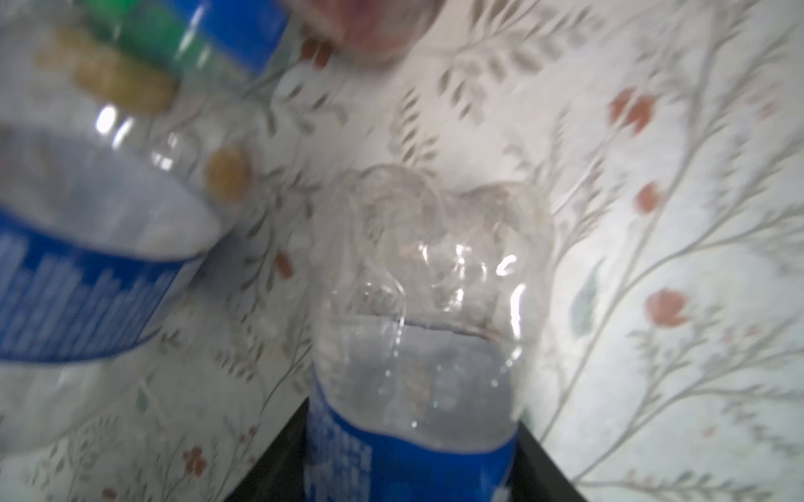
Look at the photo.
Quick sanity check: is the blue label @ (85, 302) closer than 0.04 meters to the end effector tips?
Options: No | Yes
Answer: No
